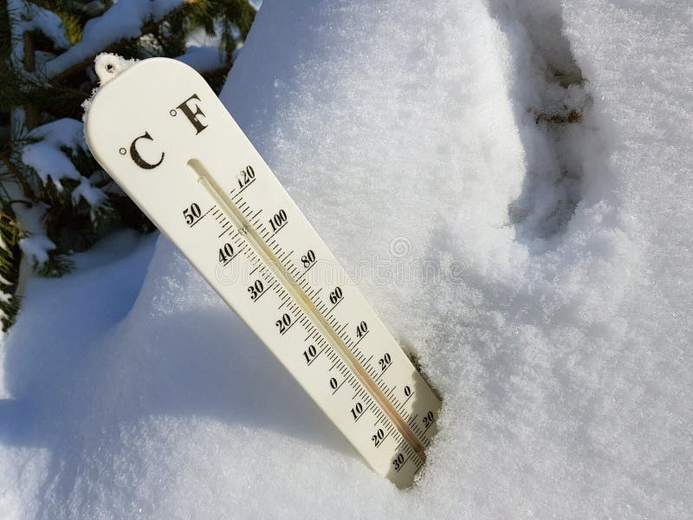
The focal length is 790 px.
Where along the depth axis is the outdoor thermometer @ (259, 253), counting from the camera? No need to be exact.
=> About 27 centimeters.
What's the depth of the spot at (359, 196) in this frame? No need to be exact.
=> About 32 centimeters.
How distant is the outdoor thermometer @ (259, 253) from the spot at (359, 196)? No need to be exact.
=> About 6 centimeters.
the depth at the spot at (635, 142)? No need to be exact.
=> About 30 centimeters.
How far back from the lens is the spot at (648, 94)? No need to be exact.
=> About 30 centimeters.
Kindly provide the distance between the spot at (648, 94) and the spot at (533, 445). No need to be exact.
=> About 14 centimeters.
